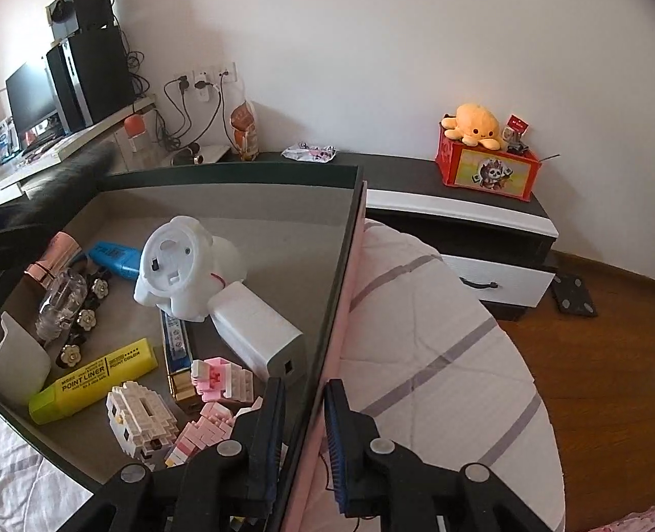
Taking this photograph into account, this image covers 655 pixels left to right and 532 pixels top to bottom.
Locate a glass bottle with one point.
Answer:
(63, 301)

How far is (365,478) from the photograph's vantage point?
64mm

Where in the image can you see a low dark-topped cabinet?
(462, 204)

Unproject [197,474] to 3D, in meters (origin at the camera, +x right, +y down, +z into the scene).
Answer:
(-0.030, 0.048, 0.057)

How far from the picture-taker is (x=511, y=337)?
3.283 ft

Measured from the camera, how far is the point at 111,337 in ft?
0.574

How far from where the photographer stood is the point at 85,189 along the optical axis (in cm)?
24.9

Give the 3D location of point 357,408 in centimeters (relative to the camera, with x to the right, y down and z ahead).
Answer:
(1.6, 7.1, 14.7)

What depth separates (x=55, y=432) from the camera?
0.119 metres

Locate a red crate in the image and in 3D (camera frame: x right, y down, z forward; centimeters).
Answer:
[488,170], at (51.3, -31.8, 88.6)

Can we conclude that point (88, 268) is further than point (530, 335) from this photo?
No

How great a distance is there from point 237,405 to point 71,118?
1.198 m

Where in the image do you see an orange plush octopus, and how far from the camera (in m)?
(475, 122), 0.810 m

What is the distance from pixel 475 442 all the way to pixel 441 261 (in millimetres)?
137

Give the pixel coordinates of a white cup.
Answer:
(12, 362)

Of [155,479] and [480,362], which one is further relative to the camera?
[480,362]

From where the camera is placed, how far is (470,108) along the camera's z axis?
0.818 metres

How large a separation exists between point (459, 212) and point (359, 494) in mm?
901

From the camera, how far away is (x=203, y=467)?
0.059m

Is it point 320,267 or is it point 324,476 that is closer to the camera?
point 324,476

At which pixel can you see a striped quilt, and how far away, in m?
[435,369], 0.161 m

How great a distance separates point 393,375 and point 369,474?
0.098m

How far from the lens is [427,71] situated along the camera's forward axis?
0.890m
